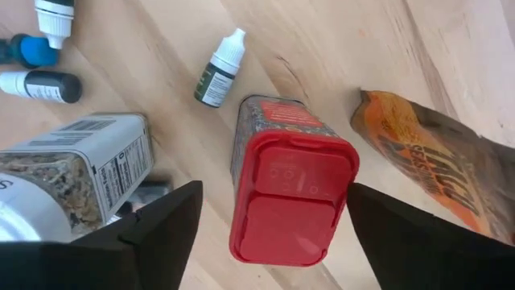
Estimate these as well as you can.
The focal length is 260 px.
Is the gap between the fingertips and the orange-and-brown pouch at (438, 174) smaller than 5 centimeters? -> No.
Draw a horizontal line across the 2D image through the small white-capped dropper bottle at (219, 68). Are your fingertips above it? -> No.
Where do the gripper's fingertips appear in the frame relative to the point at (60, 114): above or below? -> Below.
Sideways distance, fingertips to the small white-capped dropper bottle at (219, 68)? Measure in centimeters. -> Left by 3.2 centimeters.
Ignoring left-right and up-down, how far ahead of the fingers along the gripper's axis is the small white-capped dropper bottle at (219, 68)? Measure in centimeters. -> 6.5 centimeters.
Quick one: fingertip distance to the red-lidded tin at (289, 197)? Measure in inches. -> 0.2 inches.
